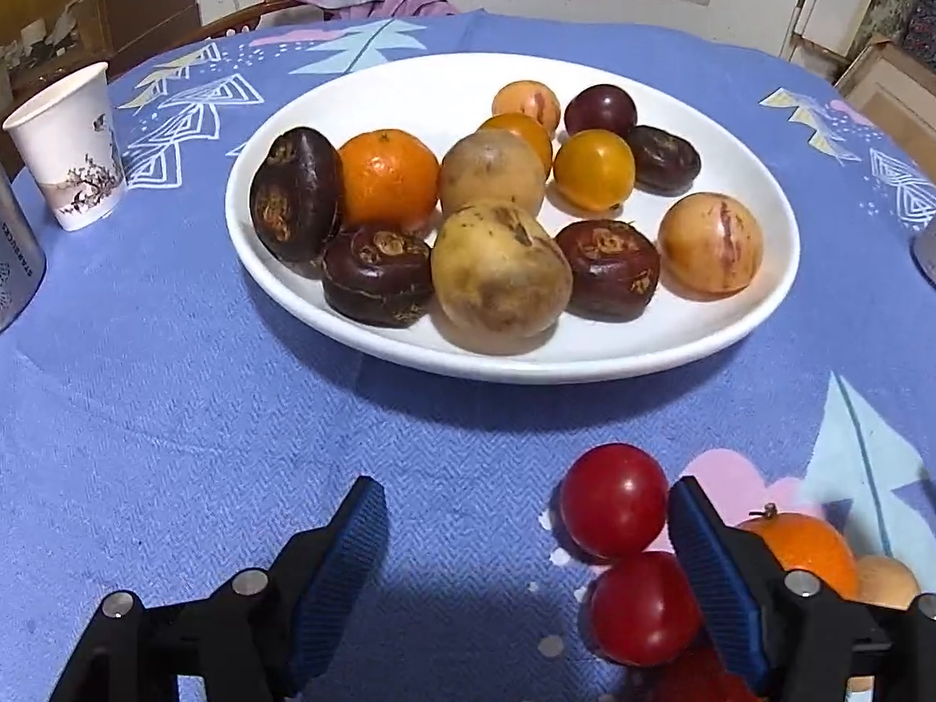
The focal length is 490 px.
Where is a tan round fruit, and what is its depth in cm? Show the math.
Location: (490, 165)
Edge pixels: (439, 173), (544, 172)
Size in the image = √((544 − 439)² + (173 − 172)²) = 105 px
Actual size ≈ 3.9 cm
Distance from the camera = focal length × actual size / size in the image = 490 × 3.9 / 105 = 18.2 cm
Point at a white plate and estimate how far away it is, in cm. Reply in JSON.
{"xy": [436, 99], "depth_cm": 26.0}
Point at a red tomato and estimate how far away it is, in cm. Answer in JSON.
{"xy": [614, 489], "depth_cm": 11.9}
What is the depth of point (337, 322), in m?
0.127
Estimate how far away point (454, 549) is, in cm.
13.3
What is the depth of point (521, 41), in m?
0.369
